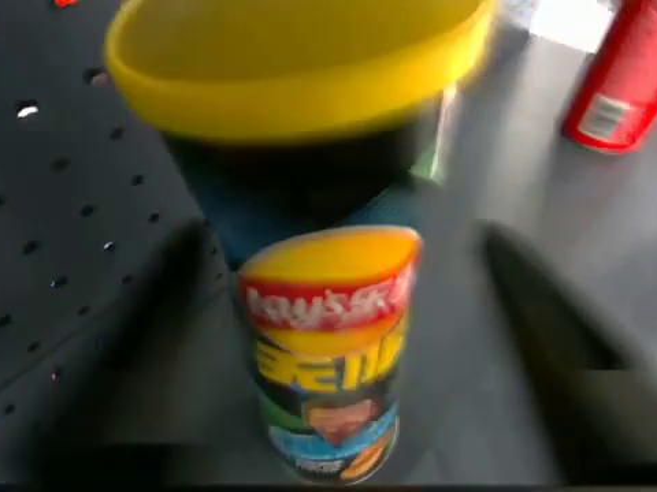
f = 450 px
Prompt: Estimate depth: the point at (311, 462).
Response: 17.7 cm

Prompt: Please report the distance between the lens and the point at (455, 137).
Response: 38.6 cm

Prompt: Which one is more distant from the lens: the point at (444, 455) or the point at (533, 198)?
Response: The point at (533, 198)

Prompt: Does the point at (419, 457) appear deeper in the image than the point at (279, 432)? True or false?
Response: True

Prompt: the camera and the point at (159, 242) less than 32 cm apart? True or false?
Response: True

